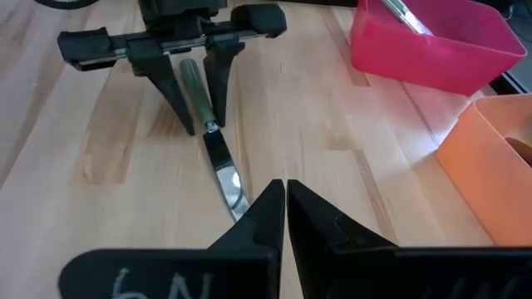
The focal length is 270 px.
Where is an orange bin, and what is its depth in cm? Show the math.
Position in the image: (488, 170)
Edge pixels: (484, 98), (484, 226)
Apparent span = 226 - 98 = 128 px
Actual span ~ 11.3 cm
Depth = focal length * actual span / apparent span = 270 * 11.3 / 128 = 23.8 cm
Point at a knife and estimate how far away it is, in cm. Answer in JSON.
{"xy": [229, 183], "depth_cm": 23.2}
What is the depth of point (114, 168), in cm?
22.5
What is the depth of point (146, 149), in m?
0.241
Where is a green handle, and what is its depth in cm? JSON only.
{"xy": [191, 74], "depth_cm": 30.0}
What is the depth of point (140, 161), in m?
0.233
